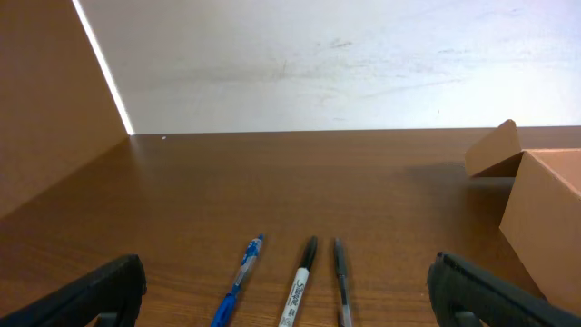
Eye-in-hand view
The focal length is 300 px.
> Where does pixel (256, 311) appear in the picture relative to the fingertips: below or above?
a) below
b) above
a)
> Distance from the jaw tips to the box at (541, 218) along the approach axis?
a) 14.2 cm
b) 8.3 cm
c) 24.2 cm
a)
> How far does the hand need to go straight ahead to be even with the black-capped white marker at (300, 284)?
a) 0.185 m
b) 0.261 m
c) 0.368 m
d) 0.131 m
d)
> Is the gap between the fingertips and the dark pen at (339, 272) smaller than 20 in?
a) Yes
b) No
a)
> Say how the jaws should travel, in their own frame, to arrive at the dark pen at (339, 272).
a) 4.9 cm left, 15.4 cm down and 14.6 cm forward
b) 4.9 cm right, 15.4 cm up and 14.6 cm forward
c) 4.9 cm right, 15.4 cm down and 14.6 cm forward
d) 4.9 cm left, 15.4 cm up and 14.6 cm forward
c)
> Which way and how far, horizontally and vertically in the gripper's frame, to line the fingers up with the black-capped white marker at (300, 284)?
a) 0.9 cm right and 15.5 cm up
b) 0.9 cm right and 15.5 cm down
b)
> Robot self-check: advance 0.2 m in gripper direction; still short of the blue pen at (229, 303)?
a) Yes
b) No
b)
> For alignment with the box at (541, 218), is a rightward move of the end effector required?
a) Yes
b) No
a)
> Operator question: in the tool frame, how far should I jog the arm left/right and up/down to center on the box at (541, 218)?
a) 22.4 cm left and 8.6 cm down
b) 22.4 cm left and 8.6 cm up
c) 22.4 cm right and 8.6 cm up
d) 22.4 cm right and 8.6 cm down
d)
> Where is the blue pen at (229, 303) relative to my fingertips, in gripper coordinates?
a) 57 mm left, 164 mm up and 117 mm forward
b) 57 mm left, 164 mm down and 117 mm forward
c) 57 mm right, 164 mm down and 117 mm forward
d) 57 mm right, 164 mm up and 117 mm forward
b)
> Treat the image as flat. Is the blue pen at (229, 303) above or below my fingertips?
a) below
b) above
a)
